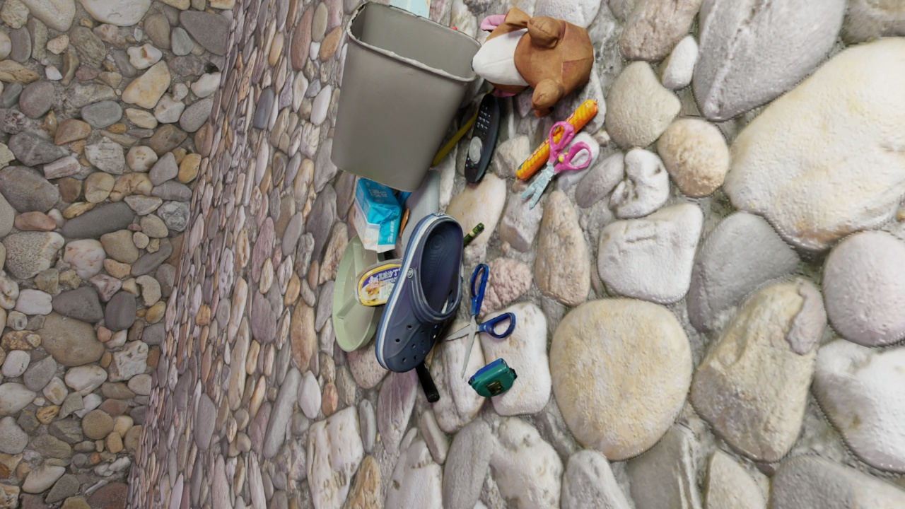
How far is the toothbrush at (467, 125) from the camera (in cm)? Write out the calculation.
Edge pixels: (494, 89), (430, 166)
Actual span across the line of sight ≈ 16.2 cm
Span in the image = √((494 - 430)² + (166 - 89)²) = 100 px
Focal length ≈ 650 px
Depth = focal length · actual span / span in the image = 650 · 16.2 / 100 = 105.3 cm
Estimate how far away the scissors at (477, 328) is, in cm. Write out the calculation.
Edge pixels: (484, 263), (461, 377)
Actual span across the line of sight ≈ 16.6 cm
Span in the image = √((484 - 461)² + (377 - 263)²) = 116 px
Depth = focal length · actual span / span in the image = 650 · 16.6 / 116 = 93.0 cm
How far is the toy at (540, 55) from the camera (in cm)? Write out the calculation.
Edge pixels: (480, 49), (589, 78)
Actual span across the line of sight ≈ 15.1 cm
Span in the image = √((589 - 480)² + (78 - 49)²) = 113 px
Depth = focal length · actual span / span in the image = 650 · 15.1 / 113 = 86.9 cm
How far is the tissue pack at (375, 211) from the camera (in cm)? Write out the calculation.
Edge pixels: (377, 182), (378, 253)
Actual span across the line of sight ≈ 12.4 cm
Span in the image = √((378 - 377)² + (253 - 182)²) = 71 px
Depth = focal length · actual span / span in the image = 650 · 12.4 / 71 = 113.5 cm
